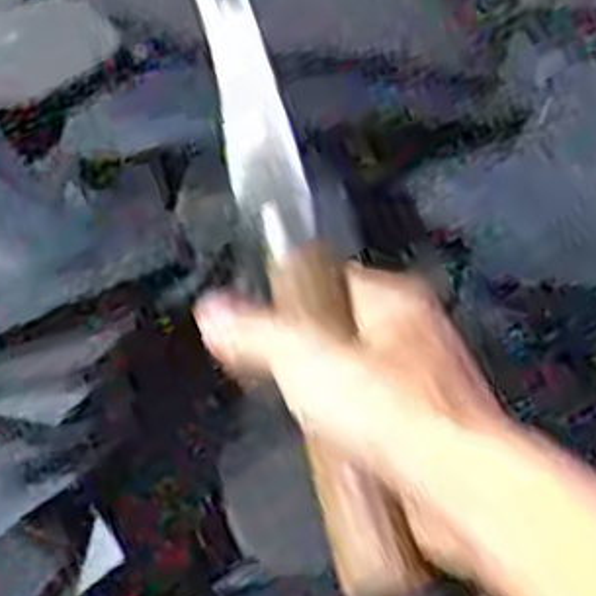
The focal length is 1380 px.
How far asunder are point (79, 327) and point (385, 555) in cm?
17.6

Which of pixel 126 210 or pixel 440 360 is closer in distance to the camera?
pixel 440 360

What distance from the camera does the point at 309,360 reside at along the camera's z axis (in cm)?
47.1

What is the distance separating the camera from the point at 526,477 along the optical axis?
417 millimetres

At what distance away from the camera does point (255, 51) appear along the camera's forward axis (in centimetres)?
53.6

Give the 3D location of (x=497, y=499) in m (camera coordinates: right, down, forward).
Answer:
(0.059, 0.060, 0.416)

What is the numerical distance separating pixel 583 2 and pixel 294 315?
34.7 cm

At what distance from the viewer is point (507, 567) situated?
41.3 centimetres

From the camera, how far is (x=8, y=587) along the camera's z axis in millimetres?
506

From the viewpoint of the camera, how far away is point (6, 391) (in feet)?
1.804

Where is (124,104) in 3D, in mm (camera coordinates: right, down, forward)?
(-86, -96, 682)

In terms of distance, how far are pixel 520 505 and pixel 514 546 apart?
0.012m

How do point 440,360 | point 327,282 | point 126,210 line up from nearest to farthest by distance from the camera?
point 440,360, point 327,282, point 126,210

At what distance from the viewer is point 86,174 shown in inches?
25.35

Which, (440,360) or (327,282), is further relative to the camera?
(327,282)

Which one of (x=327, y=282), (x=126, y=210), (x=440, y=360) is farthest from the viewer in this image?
(x=126, y=210)

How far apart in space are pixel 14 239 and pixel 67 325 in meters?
0.051

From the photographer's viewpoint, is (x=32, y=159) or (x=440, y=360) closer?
(x=440, y=360)

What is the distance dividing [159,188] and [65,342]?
0.348ft

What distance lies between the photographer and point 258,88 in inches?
20.92

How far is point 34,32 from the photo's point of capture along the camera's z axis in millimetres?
753

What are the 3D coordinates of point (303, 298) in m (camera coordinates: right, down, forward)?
(0.002, 0.000, 0.512)

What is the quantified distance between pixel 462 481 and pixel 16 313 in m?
0.230
